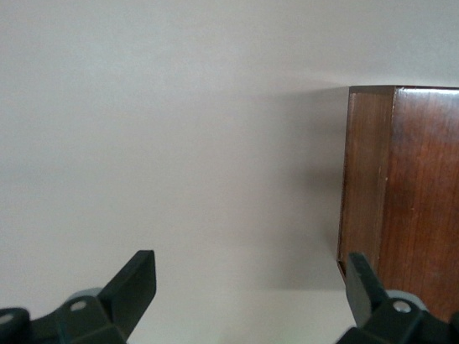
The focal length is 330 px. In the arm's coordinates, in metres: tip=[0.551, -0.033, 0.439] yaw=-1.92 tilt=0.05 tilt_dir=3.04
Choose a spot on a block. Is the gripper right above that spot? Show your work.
Block: pixel (439, 199)
Where the gripper would land: (262, 146)
Offset right in the picture ≈ 0.224 m
Offset up in the picture ≈ -0.043 m
Picture right, in the arm's axes = (cos(yaw), sin(yaw)) = (cos(-1.92), sin(-1.92)) = (-0.342, -0.940)
Picture up, in the arm's axes = (-sin(yaw), cos(yaw)) = (0.940, -0.342)
Move = offset right × picture right + offset up × picture up = 0.224 × (-0.342, -0.940) + (-0.043) × (0.940, -0.342) = (-0.117, -0.196) m
New position = tip + move = (0.551, -0.033) + (-0.117, -0.196) = (0.434, -0.229) m
Distance to move = √((-0.117)² + (-0.196)²) = 0.228 m
Lined up (within 0.02 m)? 0.228 ≥ 0.02, so no
